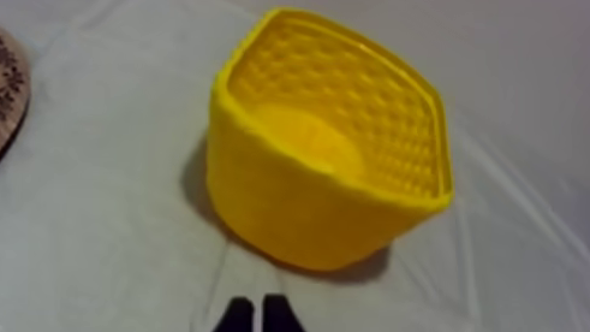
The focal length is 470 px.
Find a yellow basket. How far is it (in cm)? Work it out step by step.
Position in the image: (280, 205)
Edges: (215, 78), (425, 219)
Apparent span = √((425 − 215)² + (219 − 78)²) = 253 px
Real span ≈ 15.9 cm
Distance = focal length × real span / apparent span = 470 × 15.9 / 253 = 29.5 cm
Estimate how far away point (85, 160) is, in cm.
34.1
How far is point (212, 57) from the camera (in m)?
0.492
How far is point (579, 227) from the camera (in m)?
0.581
